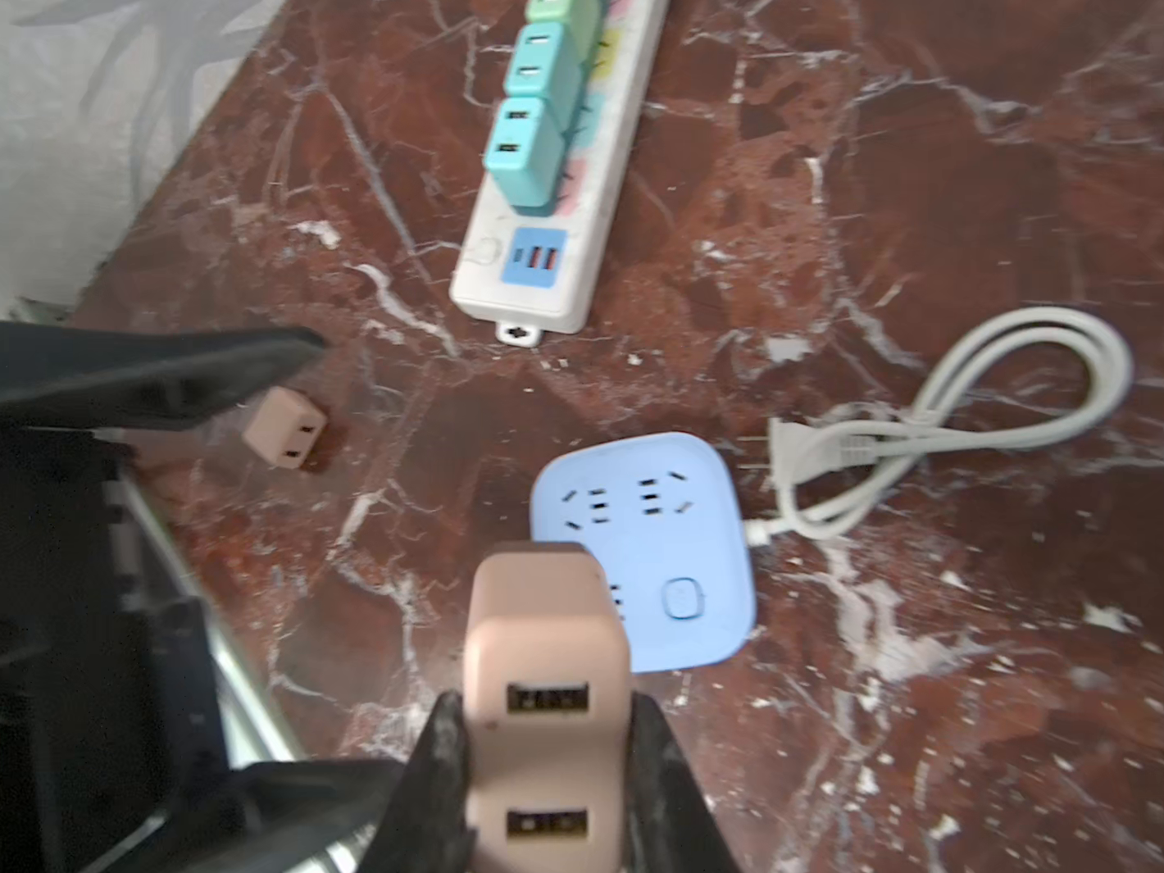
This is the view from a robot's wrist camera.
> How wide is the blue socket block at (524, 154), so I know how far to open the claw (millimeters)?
I'd put it at 42 millimeters.
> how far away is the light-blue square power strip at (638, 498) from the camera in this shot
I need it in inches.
I'd estimate 10.4 inches.
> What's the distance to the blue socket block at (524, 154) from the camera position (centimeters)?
28.1 centimeters.
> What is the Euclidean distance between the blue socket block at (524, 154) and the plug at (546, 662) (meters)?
Around 0.250 meters, point to point.
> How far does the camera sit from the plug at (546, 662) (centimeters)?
I'd estimate 8.4 centimeters.
